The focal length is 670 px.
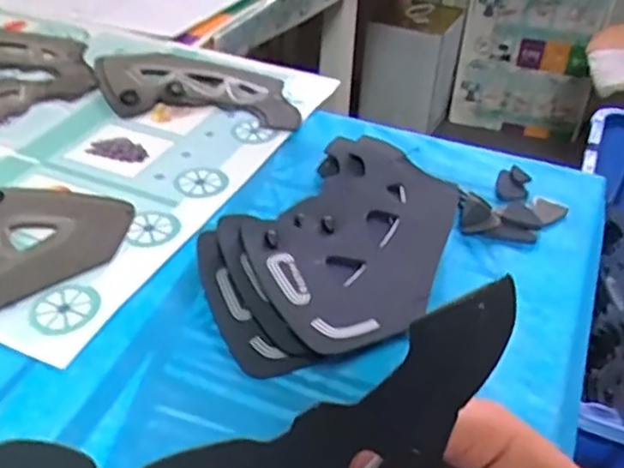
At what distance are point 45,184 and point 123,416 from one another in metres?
0.227

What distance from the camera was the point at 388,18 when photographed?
2.271 m

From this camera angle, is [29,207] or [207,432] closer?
[207,432]

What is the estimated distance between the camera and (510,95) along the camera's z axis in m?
2.502

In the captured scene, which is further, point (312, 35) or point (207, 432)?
point (312, 35)

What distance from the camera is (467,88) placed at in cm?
247.3

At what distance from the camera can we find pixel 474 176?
0.518 meters

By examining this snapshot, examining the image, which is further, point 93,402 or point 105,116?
point 105,116

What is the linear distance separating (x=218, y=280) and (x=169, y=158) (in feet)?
0.541

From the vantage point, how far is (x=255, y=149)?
1.770 feet

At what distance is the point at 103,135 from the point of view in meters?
0.557

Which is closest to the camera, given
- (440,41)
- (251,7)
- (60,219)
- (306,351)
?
(306,351)

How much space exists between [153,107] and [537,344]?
383 millimetres

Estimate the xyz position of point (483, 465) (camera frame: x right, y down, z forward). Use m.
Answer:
(0.060, 0.081, 0.235)

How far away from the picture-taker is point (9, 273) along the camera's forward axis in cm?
41.2

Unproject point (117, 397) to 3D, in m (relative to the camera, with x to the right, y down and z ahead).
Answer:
(-0.100, 0.084, 0.346)

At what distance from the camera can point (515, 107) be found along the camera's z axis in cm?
246.0

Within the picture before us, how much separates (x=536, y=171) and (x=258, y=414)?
30.7 cm

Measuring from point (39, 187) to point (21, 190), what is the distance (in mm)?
16

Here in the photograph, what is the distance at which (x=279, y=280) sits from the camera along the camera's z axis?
0.388 metres

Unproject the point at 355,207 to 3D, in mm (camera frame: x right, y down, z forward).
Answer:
(29, -18, 445)

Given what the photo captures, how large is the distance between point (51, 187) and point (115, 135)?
0.287 ft

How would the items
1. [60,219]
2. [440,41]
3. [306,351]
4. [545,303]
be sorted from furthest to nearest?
[440,41] → [60,219] → [545,303] → [306,351]
